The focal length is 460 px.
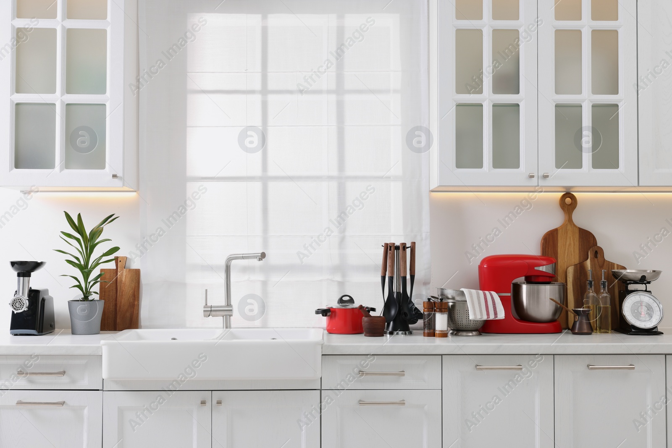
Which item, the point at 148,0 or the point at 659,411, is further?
the point at 148,0

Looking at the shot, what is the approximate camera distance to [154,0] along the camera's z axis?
2324 mm

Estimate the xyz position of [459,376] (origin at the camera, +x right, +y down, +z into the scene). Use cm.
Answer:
(49, 61, 184)

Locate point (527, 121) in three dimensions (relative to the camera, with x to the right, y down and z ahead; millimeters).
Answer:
(883, -471, 2113)

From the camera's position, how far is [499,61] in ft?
6.99

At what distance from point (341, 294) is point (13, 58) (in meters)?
1.87

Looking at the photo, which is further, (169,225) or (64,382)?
(169,225)

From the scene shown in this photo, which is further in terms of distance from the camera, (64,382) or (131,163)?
(131,163)

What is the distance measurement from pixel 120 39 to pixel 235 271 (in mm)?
1209

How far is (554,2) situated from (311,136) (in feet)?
4.28

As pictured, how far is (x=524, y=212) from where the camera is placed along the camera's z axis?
2.41m

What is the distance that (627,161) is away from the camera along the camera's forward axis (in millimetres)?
2100

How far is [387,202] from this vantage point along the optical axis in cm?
233

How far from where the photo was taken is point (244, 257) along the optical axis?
2.18 m

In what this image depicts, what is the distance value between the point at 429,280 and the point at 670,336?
109 centimetres

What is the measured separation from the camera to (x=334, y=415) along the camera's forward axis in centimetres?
182

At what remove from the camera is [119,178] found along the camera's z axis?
210 cm

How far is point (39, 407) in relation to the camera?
1813mm

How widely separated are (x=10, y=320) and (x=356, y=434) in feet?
5.96

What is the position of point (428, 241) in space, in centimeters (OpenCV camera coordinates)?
(47, 9, 232)

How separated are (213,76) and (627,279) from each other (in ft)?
7.40
